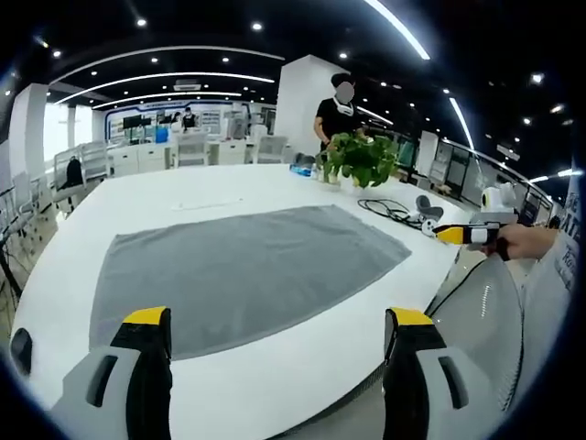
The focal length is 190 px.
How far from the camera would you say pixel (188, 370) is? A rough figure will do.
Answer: Around 0.15 m.
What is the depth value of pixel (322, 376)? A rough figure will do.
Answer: Roughly 0.18 m.
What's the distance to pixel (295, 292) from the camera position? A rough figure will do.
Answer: About 0.30 m.
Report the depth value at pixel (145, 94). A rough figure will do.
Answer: Close to 3.77 m.
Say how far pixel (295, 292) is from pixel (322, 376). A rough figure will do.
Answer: Approximately 0.15 m.
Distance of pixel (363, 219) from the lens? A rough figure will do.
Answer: Close to 0.62 m.
